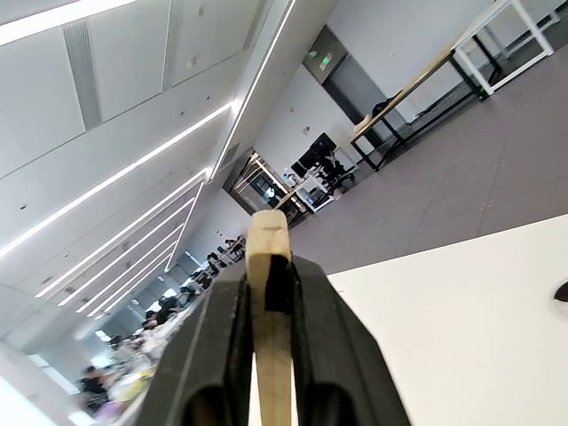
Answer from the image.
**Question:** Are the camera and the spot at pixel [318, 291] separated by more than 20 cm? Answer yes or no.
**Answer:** no

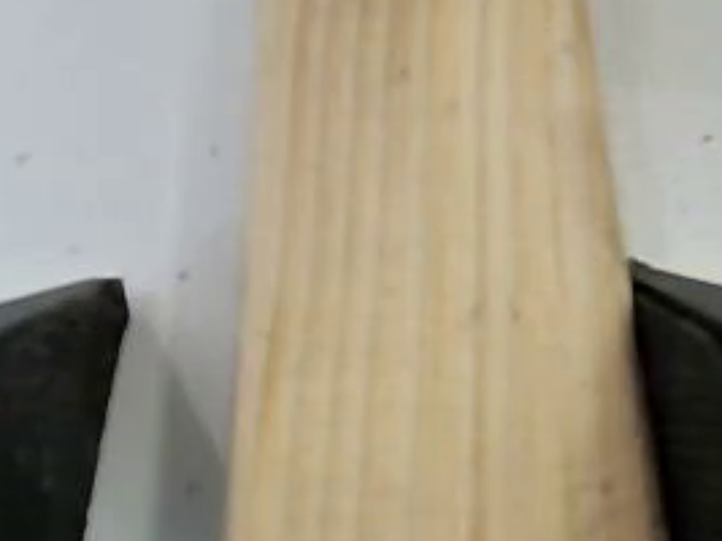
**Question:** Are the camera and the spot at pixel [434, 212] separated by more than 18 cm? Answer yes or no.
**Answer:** no

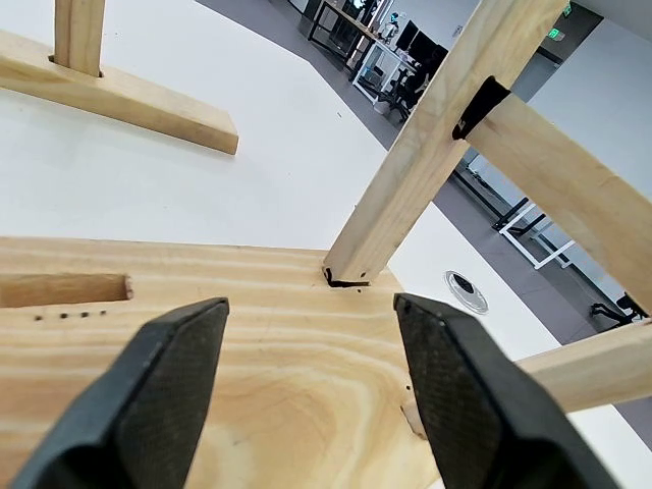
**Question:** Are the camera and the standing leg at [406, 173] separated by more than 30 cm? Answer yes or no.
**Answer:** no

